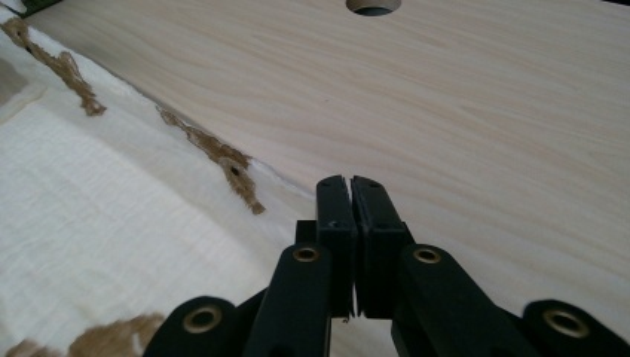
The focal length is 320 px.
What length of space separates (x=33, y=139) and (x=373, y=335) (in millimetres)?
256

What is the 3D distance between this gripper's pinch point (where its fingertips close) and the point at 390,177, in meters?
0.08

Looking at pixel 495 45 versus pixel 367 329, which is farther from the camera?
pixel 495 45

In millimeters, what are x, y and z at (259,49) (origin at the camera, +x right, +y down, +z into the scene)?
(-44, -103, 259)

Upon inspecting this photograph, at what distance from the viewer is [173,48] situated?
0.27 m

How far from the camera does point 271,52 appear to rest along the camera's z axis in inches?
10.10

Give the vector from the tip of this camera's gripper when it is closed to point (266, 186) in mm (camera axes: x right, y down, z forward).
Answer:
(-36, -2, 72)

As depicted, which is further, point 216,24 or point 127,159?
point 216,24

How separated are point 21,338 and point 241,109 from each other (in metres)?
0.17

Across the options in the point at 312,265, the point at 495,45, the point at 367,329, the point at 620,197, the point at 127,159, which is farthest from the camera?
the point at 495,45

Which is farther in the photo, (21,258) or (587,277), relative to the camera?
(21,258)

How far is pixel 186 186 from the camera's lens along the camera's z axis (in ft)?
0.62

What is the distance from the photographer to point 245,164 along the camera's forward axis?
0.20m

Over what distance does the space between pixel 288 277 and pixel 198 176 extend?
14.7 centimetres

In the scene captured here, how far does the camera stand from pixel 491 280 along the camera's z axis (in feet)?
0.48

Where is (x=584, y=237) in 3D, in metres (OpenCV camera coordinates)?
(0.129, 0.028, 0.153)

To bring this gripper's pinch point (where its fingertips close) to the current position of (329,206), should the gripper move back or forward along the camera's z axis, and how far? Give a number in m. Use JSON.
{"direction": "back", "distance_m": 0.028}

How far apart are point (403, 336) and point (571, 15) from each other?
0.30 m

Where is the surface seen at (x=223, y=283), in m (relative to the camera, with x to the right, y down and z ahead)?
(-0.044, 0.051, 0.155)

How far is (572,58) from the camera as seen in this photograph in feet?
0.73

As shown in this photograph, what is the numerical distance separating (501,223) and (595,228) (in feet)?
0.14

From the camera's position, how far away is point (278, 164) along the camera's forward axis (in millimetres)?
193

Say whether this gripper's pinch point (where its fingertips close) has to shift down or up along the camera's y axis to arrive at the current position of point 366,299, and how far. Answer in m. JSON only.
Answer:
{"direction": "down", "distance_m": 0.022}

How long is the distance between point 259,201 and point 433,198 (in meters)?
0.09

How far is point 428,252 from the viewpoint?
7.0 cm

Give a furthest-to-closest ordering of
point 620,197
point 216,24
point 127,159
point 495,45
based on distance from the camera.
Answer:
1. point 216,24
2. point 495,45
3. point 127,159
4. point 620,197

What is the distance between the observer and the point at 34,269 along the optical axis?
6.63 inches
